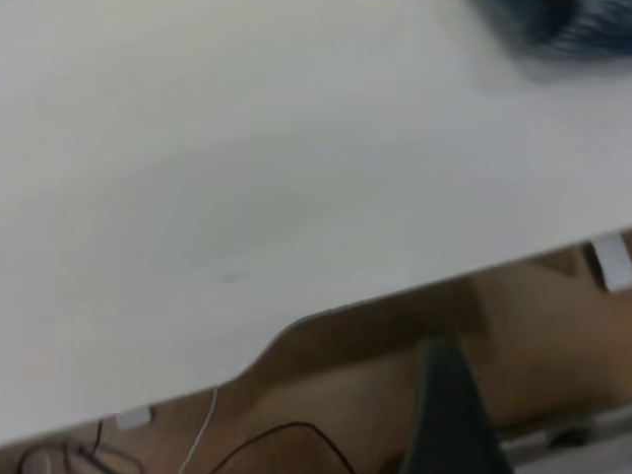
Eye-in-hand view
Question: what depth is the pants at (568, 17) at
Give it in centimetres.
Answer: about 37.7 centimetres

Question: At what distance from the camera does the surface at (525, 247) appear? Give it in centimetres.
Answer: about 37.5 centimetres

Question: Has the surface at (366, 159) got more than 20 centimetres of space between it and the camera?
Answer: yes

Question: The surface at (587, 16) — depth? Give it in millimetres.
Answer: about 382 millimetres

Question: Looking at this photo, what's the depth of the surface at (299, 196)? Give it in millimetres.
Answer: about 373 millimetres

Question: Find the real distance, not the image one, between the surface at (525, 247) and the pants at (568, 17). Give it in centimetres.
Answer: about 14.0 centimetres

